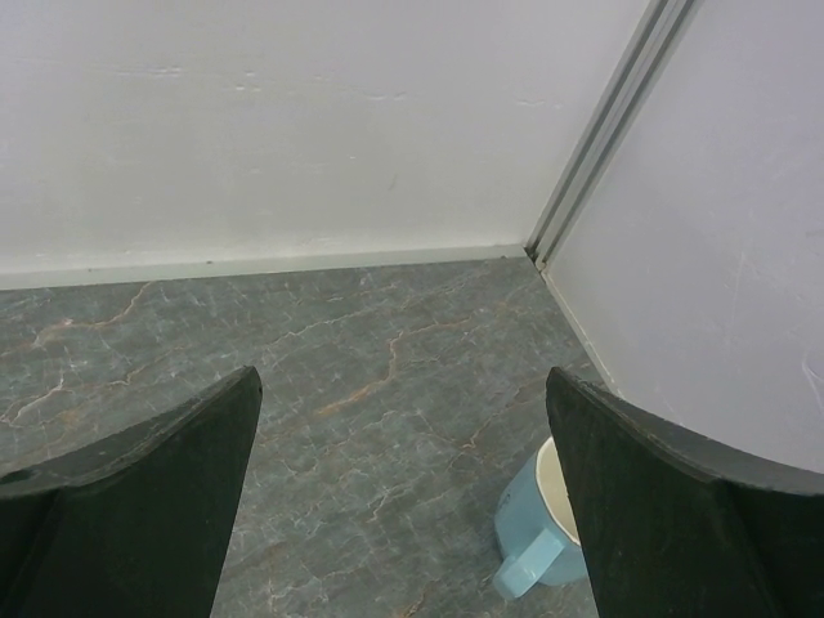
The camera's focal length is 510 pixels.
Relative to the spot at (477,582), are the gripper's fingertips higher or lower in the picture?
higher
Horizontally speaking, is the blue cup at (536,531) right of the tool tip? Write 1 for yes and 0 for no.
1
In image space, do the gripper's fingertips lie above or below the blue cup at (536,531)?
above
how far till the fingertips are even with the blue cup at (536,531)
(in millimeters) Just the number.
13
